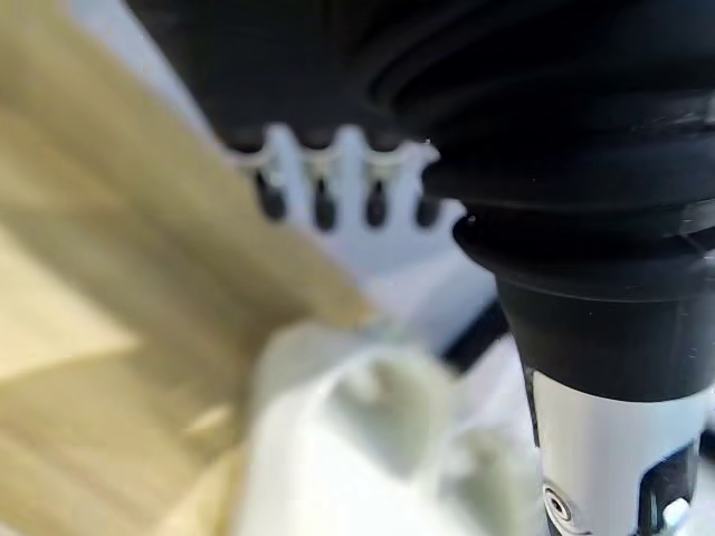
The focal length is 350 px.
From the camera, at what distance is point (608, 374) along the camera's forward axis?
82 mm

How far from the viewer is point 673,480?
0.092m

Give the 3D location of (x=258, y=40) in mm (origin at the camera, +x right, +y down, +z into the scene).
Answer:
(-22, -50, 71)

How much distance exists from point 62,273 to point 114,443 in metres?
0.090

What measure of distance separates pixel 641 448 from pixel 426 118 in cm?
9.6

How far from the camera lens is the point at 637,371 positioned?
79 millimetres

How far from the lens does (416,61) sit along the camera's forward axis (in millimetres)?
65

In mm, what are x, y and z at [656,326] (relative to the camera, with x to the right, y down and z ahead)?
(60, 8, 72)

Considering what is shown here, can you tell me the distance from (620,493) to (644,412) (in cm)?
3.0

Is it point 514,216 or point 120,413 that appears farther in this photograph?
point 120,413

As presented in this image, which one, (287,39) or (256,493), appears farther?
(256,493)

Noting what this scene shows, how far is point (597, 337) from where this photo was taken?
0.079 m

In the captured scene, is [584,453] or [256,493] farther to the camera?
[256,493]

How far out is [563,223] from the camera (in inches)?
2.73

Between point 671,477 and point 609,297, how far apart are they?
0.064 metres

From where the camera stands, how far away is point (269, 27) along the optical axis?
0.223ft

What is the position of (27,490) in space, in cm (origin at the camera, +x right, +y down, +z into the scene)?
(-11.7, 7.0, 11.9)

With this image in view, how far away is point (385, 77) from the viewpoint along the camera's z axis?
0.071 metres

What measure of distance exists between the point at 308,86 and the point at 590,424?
11.0 cm

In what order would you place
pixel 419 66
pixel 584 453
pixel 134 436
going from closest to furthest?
pixel 419 66, pixel 584 453, pixel 134 436

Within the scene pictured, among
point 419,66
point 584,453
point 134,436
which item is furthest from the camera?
point 134,436

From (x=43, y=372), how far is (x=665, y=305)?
20.6 cm

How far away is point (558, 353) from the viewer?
87 mm
